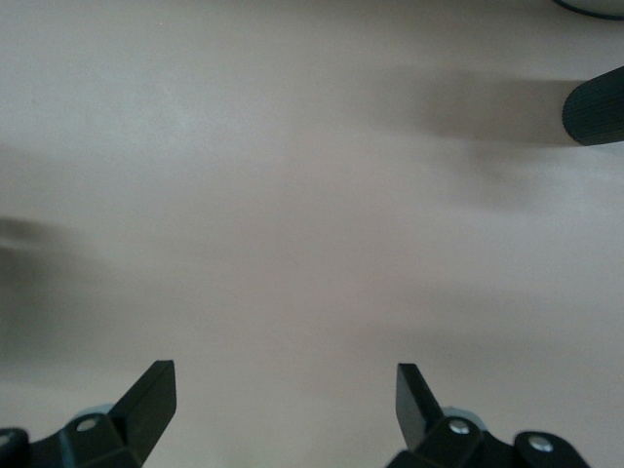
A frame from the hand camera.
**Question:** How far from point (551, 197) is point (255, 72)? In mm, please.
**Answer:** It's about 487 millimetres.

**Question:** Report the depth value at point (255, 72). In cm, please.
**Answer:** Roughly 56.1 centimetres from the viewpoint.

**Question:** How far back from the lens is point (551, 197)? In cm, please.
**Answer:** Approximately 57.4 centimetres.

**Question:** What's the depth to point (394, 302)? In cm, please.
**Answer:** Depth: 60.3 centimetres.

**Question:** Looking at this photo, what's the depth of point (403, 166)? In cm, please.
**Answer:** 57.4 centimetres or so.

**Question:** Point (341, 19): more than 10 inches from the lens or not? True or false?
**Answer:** true

